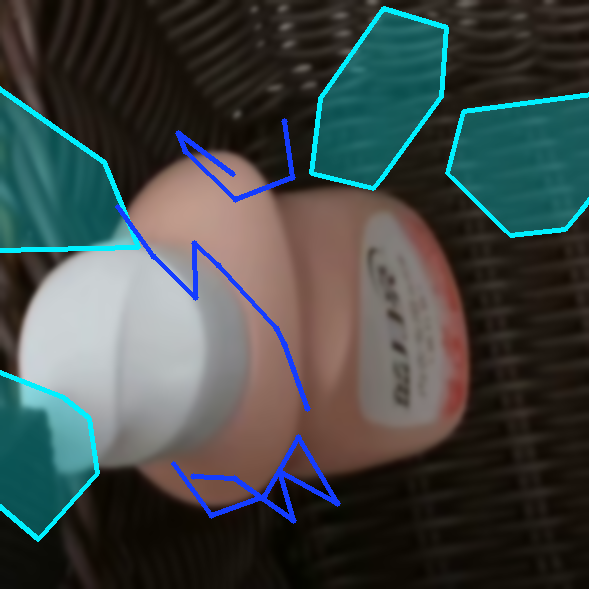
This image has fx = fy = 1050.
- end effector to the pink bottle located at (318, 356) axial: 39 mm
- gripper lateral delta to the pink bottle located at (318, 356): Left by 10 mm
